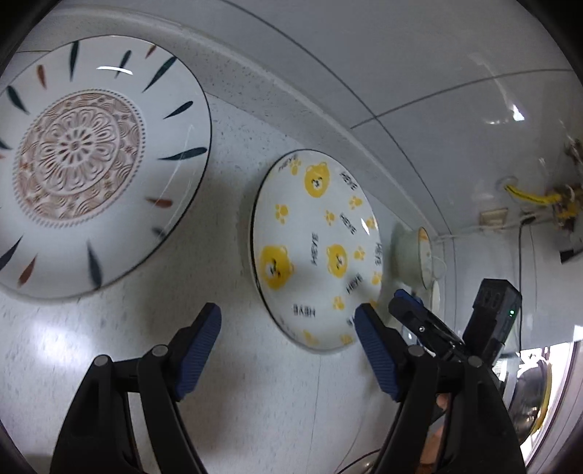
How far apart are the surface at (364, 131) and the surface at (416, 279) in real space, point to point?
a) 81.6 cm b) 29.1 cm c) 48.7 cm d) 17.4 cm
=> b
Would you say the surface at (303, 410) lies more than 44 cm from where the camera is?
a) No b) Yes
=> a
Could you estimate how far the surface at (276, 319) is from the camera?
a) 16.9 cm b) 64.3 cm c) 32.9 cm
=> a
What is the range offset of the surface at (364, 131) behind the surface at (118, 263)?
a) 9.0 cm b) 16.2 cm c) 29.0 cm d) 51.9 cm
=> b
